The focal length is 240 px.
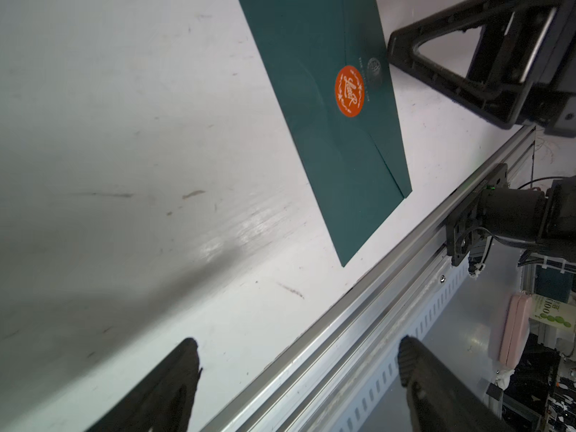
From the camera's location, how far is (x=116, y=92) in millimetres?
100

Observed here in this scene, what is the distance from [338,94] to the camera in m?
0.162

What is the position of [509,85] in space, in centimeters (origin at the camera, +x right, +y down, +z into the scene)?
(11.9, -6.6, 12.1)

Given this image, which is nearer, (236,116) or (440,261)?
(236,116)

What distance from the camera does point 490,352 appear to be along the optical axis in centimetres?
51.0

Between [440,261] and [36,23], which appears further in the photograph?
[440,261]

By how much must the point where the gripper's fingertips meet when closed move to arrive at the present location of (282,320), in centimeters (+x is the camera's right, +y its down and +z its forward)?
(-1.1, 1.6, 6.9)

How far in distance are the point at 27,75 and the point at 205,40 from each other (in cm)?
6.4

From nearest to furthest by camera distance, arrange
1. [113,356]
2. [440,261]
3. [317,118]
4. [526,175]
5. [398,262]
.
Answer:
[113,356], [317,118], [398,262], [440,261], [526,175]

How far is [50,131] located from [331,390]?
9.24 inches

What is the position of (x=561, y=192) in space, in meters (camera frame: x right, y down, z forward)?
(0.321, -0.025, 0.259)

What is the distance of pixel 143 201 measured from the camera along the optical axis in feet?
0.364

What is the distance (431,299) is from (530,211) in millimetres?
159

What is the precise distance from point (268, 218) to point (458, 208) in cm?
27.4

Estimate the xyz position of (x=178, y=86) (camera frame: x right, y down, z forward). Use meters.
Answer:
(-0.048, -0.054, 0.111)

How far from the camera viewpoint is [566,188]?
0.257 m

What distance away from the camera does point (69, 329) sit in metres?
0.104

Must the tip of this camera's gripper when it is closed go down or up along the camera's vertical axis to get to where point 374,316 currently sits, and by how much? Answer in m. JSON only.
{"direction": "down", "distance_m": 0.040}

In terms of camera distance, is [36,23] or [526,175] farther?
[526,175]

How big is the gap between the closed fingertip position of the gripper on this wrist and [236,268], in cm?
6.1

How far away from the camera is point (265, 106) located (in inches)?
5.31

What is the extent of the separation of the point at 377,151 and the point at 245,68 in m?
0.120

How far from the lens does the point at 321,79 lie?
15.3 centimetres

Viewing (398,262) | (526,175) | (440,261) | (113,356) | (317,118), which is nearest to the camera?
(113,356)

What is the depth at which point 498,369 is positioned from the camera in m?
0.570

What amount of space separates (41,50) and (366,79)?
0.562 feet

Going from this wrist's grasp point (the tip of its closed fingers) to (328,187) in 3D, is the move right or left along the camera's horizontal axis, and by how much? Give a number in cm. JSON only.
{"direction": "right", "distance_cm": 2.1}
